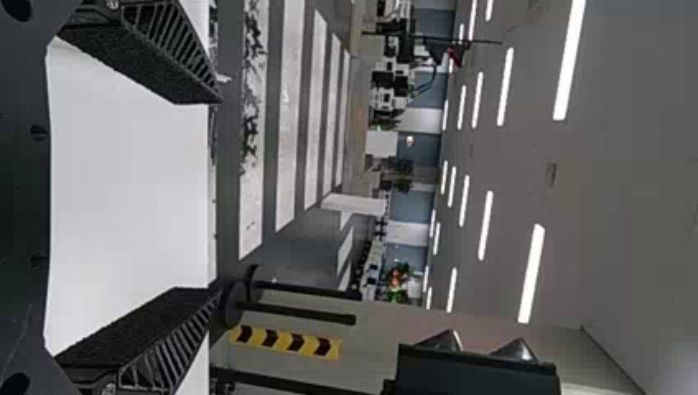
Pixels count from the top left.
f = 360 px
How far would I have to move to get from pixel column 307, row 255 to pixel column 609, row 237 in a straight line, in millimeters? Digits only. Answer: 3160
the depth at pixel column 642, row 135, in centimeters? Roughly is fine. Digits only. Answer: 242
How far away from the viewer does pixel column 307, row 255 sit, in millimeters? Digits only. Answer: 4546
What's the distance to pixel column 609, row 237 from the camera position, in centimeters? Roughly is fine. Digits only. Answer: 267
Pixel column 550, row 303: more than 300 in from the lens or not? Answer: nope
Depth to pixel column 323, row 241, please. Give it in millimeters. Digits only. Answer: 5463
